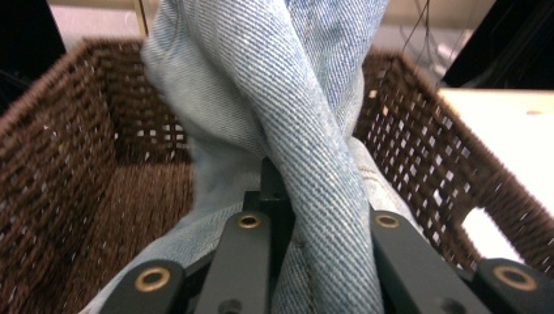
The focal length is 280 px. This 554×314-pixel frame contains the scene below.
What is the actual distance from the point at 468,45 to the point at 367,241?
1.63 m

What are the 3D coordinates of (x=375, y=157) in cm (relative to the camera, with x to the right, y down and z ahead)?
(10.1, 0.1, 28.4)

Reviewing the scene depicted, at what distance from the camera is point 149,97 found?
0.24 m

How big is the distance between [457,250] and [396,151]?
3.76 inches

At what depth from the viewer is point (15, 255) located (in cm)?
14.4

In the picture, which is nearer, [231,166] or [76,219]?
[231,166]

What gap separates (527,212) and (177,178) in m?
0.25

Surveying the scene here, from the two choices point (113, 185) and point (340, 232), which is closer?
point (340, 232)

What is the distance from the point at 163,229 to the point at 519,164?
16.97 inches

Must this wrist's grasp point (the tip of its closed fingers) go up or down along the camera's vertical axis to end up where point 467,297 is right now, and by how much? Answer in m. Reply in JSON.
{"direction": "down", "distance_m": 0.019}

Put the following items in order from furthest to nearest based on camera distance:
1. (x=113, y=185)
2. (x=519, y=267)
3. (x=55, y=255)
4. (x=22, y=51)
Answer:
(x=22, y=51) > (x=113, y=185) > (x=55, y=255) > (x=519, y=267)

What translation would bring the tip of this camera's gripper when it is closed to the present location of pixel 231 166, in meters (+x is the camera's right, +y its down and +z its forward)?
(-0.028, -0.003, 0.001)

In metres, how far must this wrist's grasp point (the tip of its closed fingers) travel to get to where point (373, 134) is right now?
0.20

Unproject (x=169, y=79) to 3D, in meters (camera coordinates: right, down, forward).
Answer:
(-0.036, -0.027, 0.096)

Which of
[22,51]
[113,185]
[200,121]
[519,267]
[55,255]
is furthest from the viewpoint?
[22,51]

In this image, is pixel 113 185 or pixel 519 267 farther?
pixel 113 185

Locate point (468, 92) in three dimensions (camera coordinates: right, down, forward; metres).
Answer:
(0.352, -0.118, 0.512)

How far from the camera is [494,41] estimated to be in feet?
4.13

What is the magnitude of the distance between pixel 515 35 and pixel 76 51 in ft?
5.28

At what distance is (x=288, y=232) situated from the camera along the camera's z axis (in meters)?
0.09

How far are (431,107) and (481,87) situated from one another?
59.34 inches

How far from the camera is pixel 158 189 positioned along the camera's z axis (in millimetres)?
253

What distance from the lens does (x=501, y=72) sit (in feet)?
4.24

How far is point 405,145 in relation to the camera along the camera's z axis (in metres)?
0.24

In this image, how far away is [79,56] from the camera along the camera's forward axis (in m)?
0.19

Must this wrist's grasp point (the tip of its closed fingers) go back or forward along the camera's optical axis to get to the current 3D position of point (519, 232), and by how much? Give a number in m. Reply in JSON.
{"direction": "forward", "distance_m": 0.033}

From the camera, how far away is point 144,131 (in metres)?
0.26
